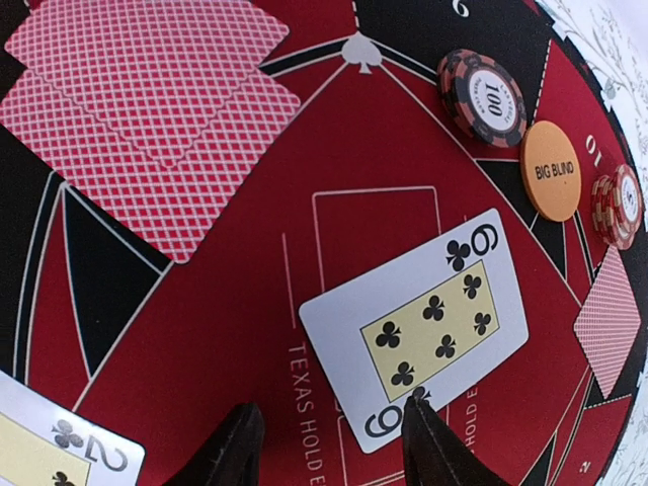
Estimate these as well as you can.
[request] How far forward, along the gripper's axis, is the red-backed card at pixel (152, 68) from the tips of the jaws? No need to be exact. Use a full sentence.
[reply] Along the gripper's pointing direction, the red-backed card at pixel (152, 68) lies ahead of the fingertips by 0.04 m.
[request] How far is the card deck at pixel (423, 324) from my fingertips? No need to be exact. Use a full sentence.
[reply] The card deck at pixel (423, 324) sits 0.05 m from the gripper's fingertips.
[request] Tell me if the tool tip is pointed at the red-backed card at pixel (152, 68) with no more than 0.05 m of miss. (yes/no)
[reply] no
